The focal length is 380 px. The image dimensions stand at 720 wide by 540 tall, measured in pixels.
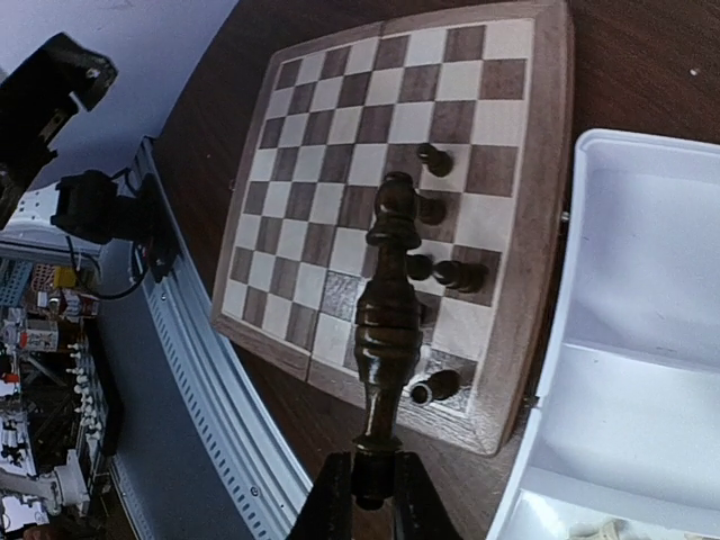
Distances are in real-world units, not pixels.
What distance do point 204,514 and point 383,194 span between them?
47.2 centimetres

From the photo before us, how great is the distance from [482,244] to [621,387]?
11.3 centimetres

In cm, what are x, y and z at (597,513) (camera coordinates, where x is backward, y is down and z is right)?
(-14.4, 12.8, 12.1)

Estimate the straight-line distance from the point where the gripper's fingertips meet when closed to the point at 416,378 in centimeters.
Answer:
12.9

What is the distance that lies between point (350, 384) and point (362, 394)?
0.012 metres

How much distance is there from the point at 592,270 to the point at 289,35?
391 millimetres

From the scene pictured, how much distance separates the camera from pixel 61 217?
368mm

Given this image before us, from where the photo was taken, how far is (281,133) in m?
0.316

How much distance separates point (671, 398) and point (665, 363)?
3.0 centimetres

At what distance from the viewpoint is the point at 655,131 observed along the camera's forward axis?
169mm

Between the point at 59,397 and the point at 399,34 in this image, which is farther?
the point at 59,397

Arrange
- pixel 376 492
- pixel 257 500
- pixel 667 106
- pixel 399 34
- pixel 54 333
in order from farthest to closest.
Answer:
pixel 54 333, pixel 257 500, pixel 399 34, pixel 667 106, pixel 376 492

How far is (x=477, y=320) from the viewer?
0.661ft

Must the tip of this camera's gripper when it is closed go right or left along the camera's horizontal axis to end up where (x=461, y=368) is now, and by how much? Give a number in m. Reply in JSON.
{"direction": "right", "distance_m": 0.052}

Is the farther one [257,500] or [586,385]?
[257,500]

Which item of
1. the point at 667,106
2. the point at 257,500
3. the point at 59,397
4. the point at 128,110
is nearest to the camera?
the point at 667,106

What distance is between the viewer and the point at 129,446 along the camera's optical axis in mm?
519

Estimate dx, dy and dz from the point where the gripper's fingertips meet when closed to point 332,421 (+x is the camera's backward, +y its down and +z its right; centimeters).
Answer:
(-18.9, 6.6, -2.8)

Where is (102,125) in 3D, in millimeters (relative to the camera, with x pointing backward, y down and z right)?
(-525, -246, -458)

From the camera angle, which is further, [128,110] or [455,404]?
[128,110]

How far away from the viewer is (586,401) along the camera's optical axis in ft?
0.584

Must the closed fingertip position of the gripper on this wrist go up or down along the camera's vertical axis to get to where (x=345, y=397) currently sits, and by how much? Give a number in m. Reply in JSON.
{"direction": "down", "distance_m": 0.033}

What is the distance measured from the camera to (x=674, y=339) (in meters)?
0.153

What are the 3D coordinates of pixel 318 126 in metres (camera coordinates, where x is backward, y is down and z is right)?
(-0.290, -0.112, -0.037)

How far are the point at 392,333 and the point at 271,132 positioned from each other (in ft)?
0.948

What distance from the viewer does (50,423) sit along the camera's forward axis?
7.836 feet

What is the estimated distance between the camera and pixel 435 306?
21.7cm
